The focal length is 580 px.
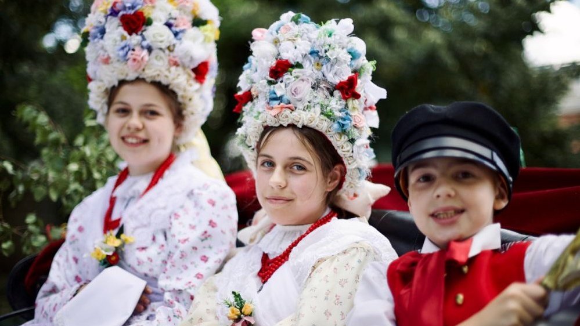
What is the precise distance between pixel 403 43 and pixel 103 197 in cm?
308

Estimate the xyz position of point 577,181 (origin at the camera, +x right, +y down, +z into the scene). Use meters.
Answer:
(1.17, 0.07, 2.35)

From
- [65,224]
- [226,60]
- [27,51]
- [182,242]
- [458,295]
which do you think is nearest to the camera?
[458,295]

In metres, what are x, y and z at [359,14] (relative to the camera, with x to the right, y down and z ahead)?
(0.68, -1.46, 5.66)

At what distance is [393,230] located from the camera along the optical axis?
2.60 meters

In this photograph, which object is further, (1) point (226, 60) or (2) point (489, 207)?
(1) point (226, 60)

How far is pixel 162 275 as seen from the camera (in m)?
2.68

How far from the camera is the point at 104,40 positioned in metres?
2.96

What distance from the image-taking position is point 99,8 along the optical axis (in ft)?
9.86

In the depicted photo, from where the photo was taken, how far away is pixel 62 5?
14.0ft

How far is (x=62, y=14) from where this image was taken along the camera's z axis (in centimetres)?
439

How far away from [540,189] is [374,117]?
0.81m

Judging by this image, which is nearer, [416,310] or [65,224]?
[416,310]

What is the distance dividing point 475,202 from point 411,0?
476cm

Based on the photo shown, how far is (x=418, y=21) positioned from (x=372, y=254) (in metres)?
3.99

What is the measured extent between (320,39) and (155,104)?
104 centimetres

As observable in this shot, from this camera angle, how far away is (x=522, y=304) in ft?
4.60

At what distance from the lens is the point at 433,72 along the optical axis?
5113 mm

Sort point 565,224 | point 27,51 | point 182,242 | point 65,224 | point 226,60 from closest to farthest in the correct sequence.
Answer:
point 565,224 < point 182,242 < point 65,224 < point 27,51 < point 226,60

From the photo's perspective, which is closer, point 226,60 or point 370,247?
point 370,247

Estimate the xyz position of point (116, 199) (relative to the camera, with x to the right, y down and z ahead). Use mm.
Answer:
(-916, 195, 3053)

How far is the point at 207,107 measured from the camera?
3.19 meters

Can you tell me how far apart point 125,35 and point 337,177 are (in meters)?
1.34
